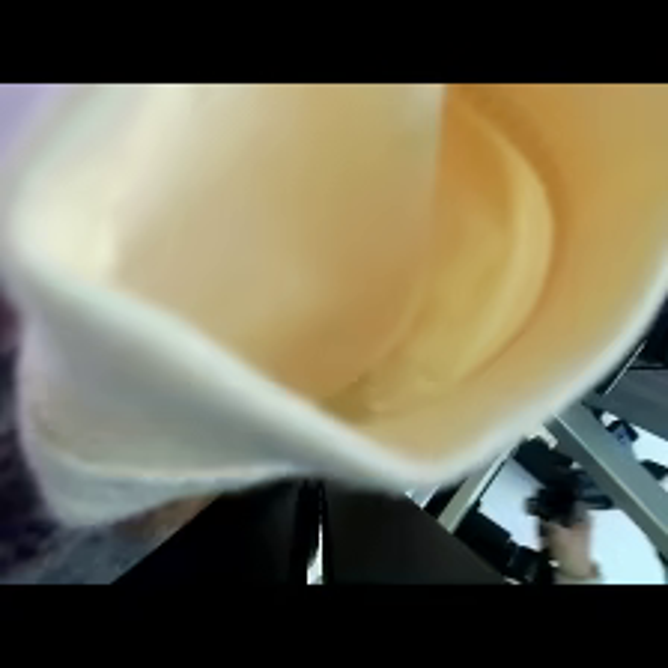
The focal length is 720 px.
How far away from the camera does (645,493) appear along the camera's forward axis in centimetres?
45.5

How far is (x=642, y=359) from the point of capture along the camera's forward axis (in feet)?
2.059

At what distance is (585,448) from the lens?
46.6cm
